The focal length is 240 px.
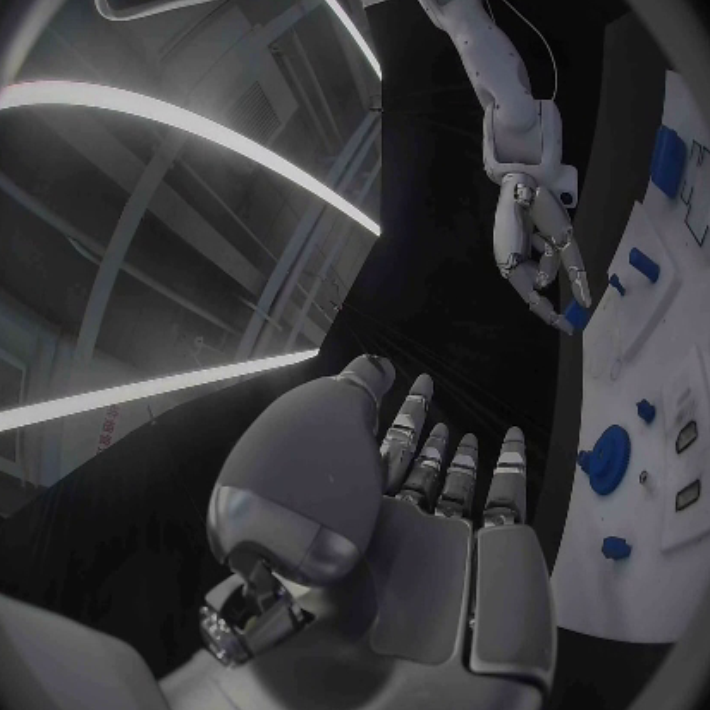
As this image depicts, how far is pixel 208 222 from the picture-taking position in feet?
6.034

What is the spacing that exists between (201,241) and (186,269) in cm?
25.8

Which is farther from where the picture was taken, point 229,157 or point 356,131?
point 356,131

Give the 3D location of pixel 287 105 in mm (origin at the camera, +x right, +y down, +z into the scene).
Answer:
(-758, -2318, 2033)

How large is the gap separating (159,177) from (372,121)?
3.262 metres

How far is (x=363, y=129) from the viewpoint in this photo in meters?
3.034

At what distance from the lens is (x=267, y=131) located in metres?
1.980

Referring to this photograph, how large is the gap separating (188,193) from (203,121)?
1.031 metres

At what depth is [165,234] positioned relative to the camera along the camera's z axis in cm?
156.9

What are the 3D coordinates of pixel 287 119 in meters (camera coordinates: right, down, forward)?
(-0.759, -2.186, 2.094)

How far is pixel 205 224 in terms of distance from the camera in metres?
1.800

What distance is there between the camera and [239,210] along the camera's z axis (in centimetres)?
203.2

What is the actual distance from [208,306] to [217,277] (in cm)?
25.4

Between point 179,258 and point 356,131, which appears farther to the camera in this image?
point 356,131

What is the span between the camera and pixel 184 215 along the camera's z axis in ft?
5.337

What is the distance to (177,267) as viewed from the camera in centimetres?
174.3

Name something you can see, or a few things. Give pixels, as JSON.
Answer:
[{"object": "small blue peg", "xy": [575, 313]}]
